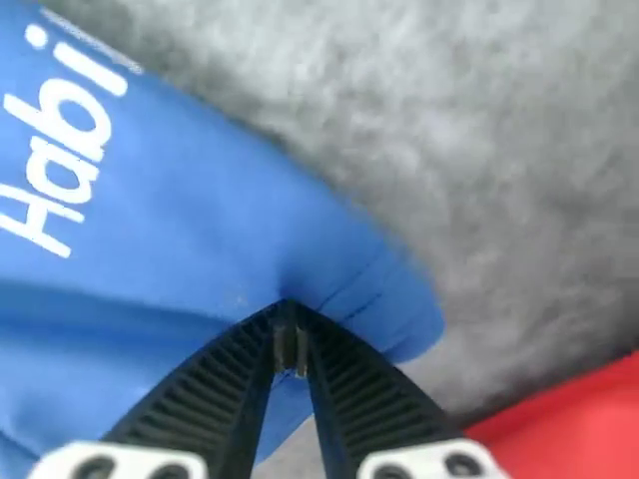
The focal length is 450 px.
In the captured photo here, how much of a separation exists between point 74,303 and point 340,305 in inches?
2.85

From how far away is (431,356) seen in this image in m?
0.127

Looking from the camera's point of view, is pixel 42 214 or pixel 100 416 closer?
pixel 42 214

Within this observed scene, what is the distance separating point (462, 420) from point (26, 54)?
0.148 metres

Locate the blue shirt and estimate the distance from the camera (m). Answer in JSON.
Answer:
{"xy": [181, 230], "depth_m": 0.110}

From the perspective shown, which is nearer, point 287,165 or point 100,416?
point 287,165

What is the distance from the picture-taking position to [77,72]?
0.095 m

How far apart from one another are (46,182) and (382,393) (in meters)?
0.093

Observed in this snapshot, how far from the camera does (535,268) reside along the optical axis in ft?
0.365

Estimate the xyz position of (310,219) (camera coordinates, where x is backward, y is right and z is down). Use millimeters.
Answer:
(-104, -4, -5)

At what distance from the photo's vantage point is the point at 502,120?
0.095 m

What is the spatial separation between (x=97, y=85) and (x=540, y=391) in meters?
0.139

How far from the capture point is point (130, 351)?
0.127m

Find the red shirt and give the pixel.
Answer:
[569, 420]

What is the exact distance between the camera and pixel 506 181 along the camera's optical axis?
10.1 cm

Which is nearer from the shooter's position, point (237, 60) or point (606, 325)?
point (237, 60)

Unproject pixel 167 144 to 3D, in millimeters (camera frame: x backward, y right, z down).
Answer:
(-97, -35, -21)

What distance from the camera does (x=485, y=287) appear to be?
0.377 ft

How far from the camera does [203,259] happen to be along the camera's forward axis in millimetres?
113
